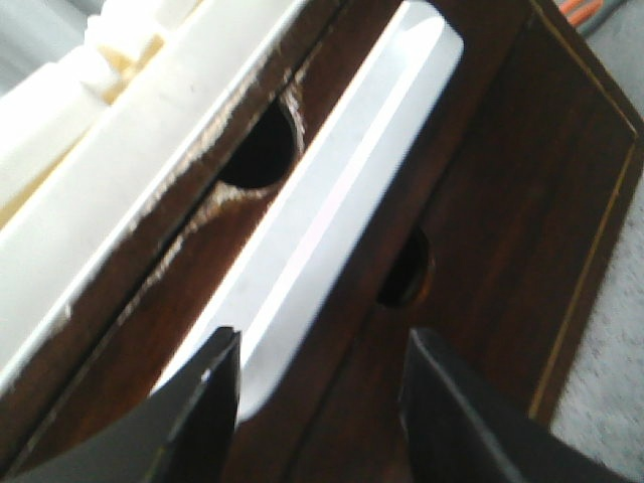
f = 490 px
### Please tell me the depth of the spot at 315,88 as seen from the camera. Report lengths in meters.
approx. 0.200m

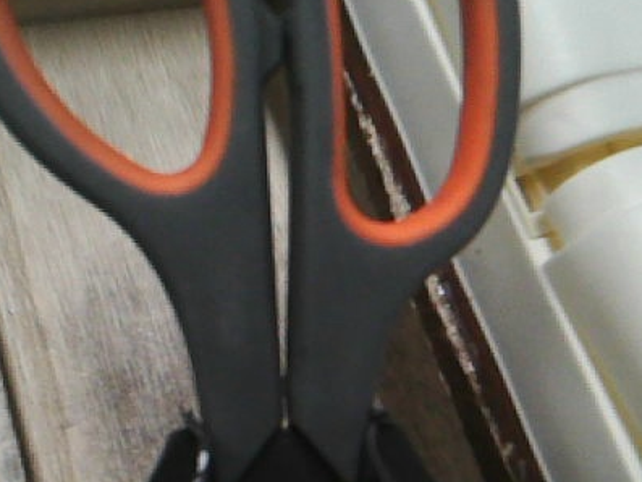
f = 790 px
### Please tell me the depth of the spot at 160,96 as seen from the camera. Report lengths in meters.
approx. 0.300m

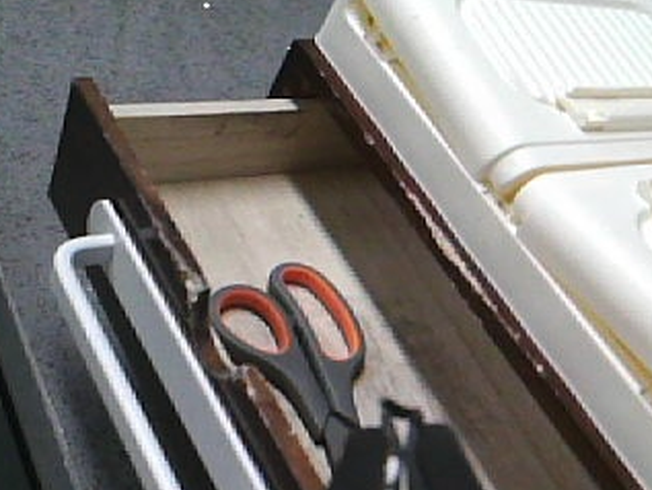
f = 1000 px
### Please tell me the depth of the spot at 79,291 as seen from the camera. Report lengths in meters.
approx. 0.429m

